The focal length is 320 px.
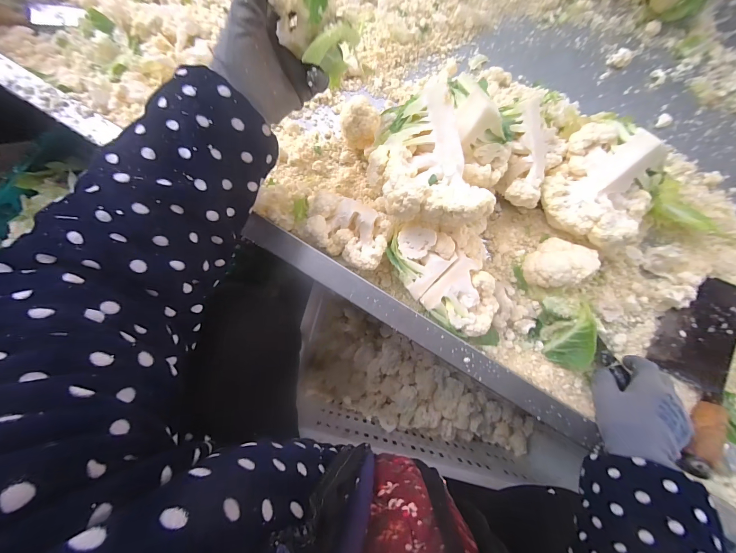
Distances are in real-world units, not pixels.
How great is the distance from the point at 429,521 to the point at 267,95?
35.2 cm

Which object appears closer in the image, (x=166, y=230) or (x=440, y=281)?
(x=166, y=230)

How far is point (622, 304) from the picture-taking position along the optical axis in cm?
43.7

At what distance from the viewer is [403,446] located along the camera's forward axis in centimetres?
52.0

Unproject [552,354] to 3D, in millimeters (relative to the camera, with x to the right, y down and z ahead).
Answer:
(236, 101, 410)

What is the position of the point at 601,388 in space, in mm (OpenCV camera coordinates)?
(268, 128, 366)

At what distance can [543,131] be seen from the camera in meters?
0.411

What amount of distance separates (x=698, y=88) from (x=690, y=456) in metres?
0.527

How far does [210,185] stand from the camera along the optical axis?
252 millimetres

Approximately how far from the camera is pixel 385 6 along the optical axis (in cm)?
46.4

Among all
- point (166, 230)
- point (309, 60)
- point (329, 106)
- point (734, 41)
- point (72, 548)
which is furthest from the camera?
point (734, 41)

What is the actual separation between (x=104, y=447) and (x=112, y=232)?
0.471ft

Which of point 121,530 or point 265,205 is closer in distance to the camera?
point 121,530

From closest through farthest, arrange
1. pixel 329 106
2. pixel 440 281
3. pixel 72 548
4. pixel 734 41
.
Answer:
pixel 72 548, pixel 440 281, pixel 329 106, pixel 734 41

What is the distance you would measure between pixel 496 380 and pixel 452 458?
250 millimetres

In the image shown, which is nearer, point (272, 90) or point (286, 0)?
point (286, 0)

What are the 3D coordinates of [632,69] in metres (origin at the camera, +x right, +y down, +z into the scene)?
(0.407, -0.317, 0.491)

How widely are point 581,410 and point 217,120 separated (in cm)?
48.4

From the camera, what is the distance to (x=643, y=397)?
13.34 inches

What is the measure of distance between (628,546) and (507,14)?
665 mm

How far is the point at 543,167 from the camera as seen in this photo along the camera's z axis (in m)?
0.405

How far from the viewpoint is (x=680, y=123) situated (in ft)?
1.600

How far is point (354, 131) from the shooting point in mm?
403
